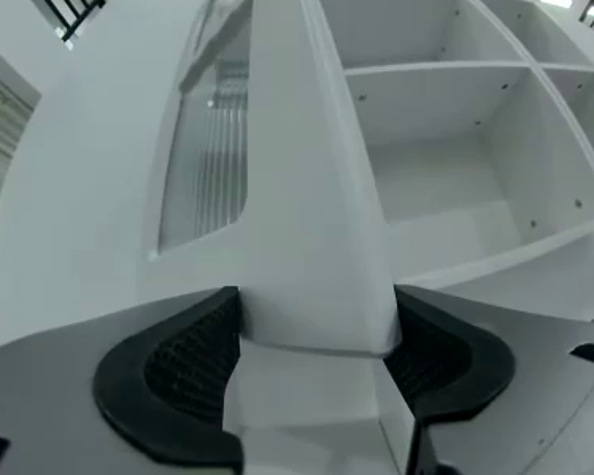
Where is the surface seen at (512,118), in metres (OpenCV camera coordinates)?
(0.473, -0.228, 0.366)

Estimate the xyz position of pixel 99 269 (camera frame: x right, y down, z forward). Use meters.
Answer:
(-0.531, 0.115, 0.567)

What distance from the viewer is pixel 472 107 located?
39.1 cm

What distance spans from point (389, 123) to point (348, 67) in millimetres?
311

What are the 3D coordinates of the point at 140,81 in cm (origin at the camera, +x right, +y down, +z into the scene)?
(-62.8, -56.7, 70.7)

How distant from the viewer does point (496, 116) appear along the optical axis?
41.1 centimetres

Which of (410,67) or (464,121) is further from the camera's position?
(464,121)

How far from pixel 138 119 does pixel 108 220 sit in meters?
0.348

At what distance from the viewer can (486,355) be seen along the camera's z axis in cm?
4.4

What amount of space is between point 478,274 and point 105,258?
2.587 ft

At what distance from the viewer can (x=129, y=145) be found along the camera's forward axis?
0.637m

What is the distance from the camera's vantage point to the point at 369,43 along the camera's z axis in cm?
50.5

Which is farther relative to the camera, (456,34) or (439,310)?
(456,34)

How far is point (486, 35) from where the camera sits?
0.325 meters

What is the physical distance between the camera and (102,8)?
1077 millimetres

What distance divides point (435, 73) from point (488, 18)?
281 mm

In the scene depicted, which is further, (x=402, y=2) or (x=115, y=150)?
(x=115, y=150)

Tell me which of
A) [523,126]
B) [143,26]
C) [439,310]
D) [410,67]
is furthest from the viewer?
[143,26]

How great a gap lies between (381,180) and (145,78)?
0.944 m

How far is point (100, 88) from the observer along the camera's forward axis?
73.9cm

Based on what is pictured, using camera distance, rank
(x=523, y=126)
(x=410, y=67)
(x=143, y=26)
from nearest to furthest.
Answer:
1. (x=410, y=67)
2. (x=523, y=126)
3. (x=143, y=26)

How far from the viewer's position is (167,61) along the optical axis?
0.714 m

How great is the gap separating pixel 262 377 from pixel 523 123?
2.413ft
